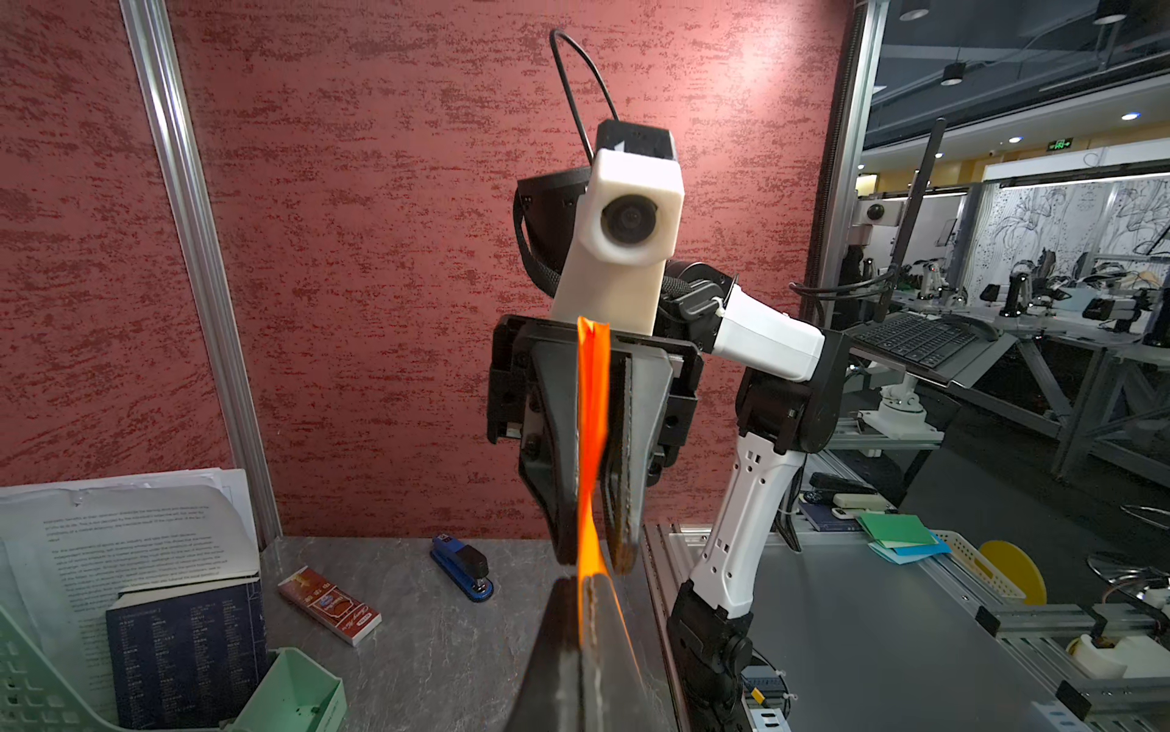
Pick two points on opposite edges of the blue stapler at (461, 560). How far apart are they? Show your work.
True size ≈ 14.6 cm
Edge pixels: (438, 534), (491, 594)
Size in the image = √((491 - 438)² + (594 - 534)²) = 80 px
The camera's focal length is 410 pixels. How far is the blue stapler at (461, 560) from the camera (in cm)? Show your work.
Distance = focal length × true size / size in the image = 410 × 14.6 / 80 = 74.8 cm
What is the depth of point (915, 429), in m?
1.167
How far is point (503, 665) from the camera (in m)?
0.576
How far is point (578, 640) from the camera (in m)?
0.074
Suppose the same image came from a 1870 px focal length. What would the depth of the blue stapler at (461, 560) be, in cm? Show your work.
Distance = focal length × true size / size in the image = 1870 × 14.6 / 80 = 341.3 cm
